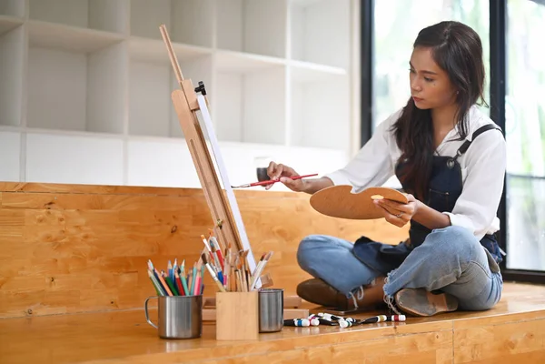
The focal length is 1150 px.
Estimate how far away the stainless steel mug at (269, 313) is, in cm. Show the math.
Edges: (271, 288), (271, 332)
True span across the view ~ 9.4 cm
Span in pixels = 332 - 288 = 44 px
Distance from the camera = focal length * true span / span in pixels = 1150 * 9.4 / 44 = 245.7 cm
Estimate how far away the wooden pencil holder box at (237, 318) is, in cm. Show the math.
Edges: (237, 292), (237, 340)
True span across the view ~ 9.9 cm
Span in pixels = 340 - 292 = 48 px
Distance from the camera = focal length * true span / span in pixels = 1150 * 9.9 / 48 = 237.2 cm
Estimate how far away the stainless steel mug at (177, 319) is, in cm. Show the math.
Edges: (145, 316), (202, 316)
True span across the view ~ 11.8 cm
Span in pixels = 202 - 145 = 57 px
Distance from the camera = focal length * true span / span in pixels = 1150 * 11.8 / 57 = 238.1 cm
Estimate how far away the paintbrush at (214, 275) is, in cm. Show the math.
Edges: (201, 254), (223, 292)
True span across the view ~ 9.1 cm
Span in pixels = sqrt((223 - 201)**2 + (292 - 254)**2) = 44 px
Distance from the camera = focal length * true span / span in pixels = 1150 * 9.1 / 44 = 237.8 cm
